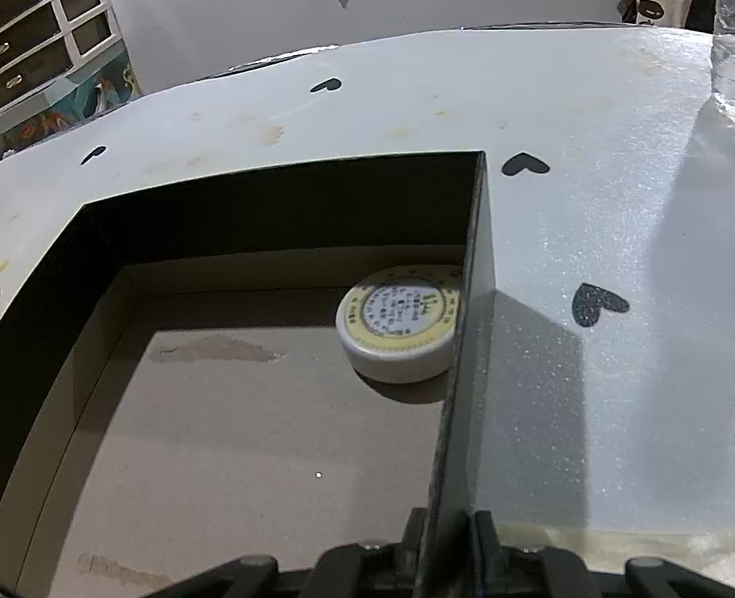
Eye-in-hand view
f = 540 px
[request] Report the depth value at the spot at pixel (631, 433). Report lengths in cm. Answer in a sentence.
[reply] The camera sees the spot at pixel (631, 433) at a depth of 16.6 centimetres.
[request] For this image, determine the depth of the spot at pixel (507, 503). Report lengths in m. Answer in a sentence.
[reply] The spot at pixel (507, 503) is at a depth of 0.161 metres.
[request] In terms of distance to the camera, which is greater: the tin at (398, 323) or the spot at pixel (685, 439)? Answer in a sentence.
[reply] Between the tin at (398, 323) and the spot at pixel (685, 439), the greater distance from the camera belongs to the tin at (398, 323).
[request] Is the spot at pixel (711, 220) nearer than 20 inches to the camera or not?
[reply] yes
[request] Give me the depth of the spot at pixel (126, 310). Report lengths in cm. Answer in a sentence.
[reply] The spot at pixel (126, 310) is at a depth of 27.2 centimetres.
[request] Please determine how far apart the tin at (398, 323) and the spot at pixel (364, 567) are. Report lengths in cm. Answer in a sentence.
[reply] The spot at pixel (364, 567) lies at a distance from the tin at (398, 323) of about 12.5 centimetres.
